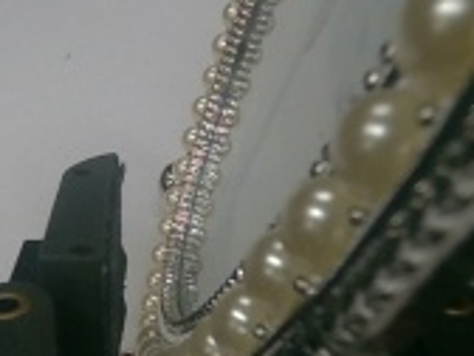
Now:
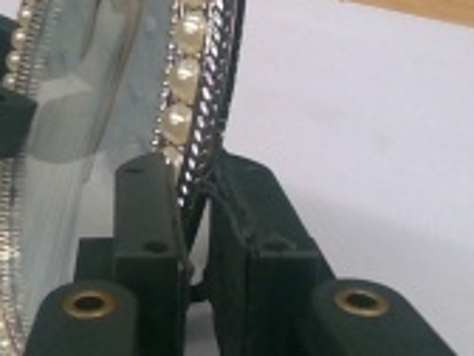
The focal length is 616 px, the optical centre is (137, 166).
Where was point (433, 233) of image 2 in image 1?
out of view
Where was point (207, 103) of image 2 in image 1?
moved
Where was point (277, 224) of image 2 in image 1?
on the gripper
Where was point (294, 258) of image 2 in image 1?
on the gripper
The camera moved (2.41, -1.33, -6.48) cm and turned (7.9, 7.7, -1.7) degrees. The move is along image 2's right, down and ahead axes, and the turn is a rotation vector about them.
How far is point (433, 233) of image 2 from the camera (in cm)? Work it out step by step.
In image 1: out of view, so can't triangulate
Depth ~ 24.8 cm
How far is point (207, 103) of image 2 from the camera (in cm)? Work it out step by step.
In image 1: it moved, so can't triangulate
Depth ~ 10.2 cm
